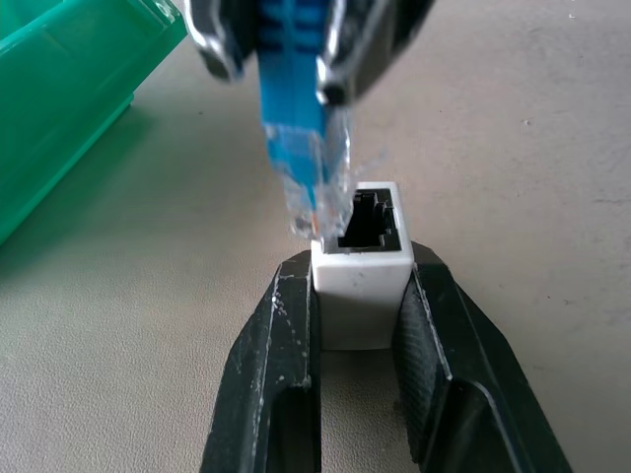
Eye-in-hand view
[INFO] the tiny white plastic coupler tip-to-tip length (millimeters): 36
